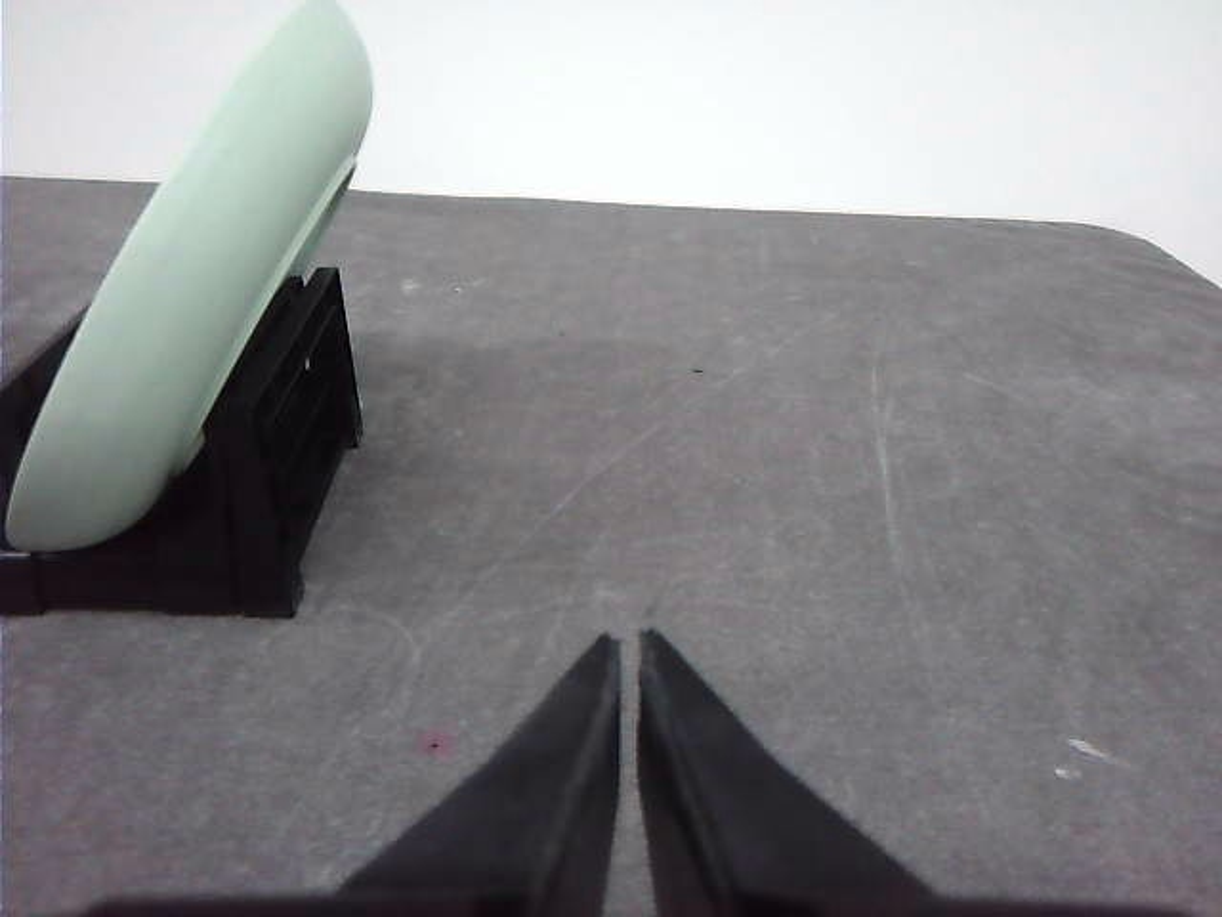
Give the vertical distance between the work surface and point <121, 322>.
11.9 cm
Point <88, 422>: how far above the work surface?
9.6 cm
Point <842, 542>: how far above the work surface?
0.0 cm
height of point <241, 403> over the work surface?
8.0 cm
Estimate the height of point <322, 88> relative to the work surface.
15.9 cm
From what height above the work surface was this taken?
20.8 cm
